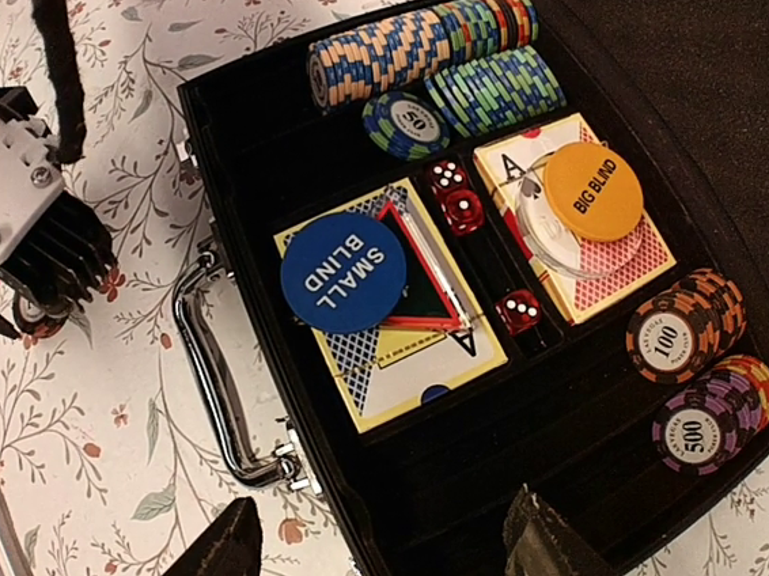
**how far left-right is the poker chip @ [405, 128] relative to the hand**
12 millimeters to the right

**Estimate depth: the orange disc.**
183 millimeters

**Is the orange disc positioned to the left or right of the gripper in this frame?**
Right

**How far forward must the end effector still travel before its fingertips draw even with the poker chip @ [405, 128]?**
155 millimeters

